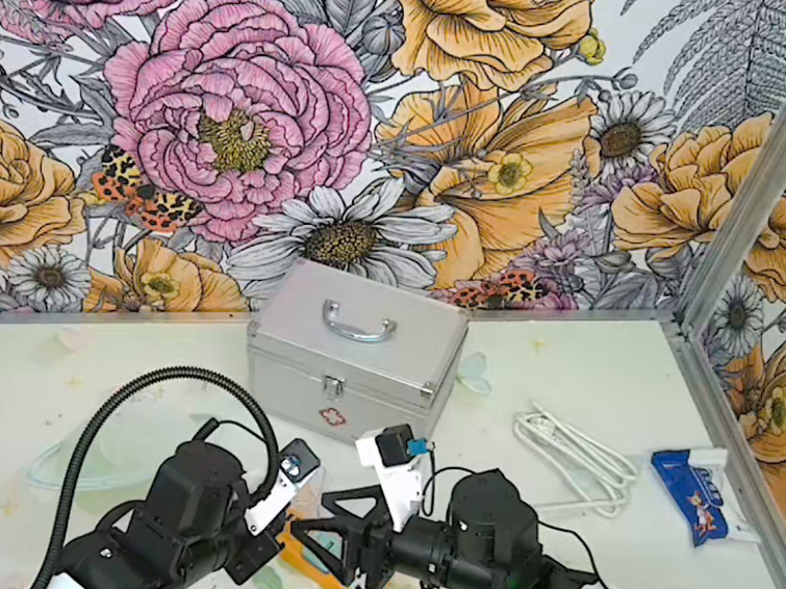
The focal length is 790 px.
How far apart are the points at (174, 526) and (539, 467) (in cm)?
62.6
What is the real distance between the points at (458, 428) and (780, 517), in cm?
44.2
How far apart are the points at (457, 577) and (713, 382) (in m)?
0.742
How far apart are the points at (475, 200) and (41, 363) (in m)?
0.684
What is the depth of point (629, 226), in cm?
115.5
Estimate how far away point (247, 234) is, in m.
1.156
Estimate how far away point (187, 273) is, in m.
1.217
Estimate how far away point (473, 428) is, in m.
1.107
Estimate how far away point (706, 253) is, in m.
1.191
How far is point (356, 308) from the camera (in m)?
1.035
